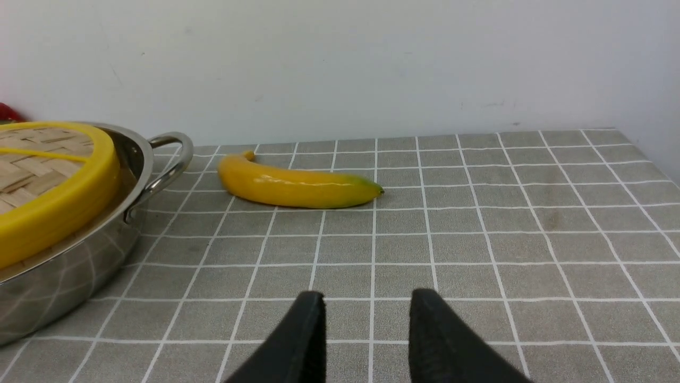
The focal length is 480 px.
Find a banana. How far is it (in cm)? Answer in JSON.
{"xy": [270, 185], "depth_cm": 45.6}
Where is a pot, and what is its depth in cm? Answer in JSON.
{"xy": [48, 283], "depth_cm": 30.1}
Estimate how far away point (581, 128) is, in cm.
57.6
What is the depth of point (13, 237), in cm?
29.2
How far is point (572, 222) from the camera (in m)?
0.419
